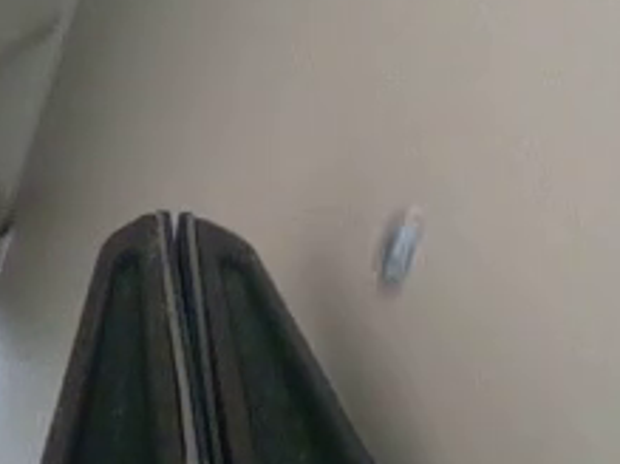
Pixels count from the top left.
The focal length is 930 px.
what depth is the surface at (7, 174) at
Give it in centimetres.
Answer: 55.7 centimetres
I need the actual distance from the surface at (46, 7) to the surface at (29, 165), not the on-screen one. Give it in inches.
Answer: 4.0 inches
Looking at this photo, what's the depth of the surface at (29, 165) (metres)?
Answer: 0.532 metres
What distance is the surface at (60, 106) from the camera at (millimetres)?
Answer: 475 millimetres
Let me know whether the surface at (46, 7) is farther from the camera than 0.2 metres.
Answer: Yes
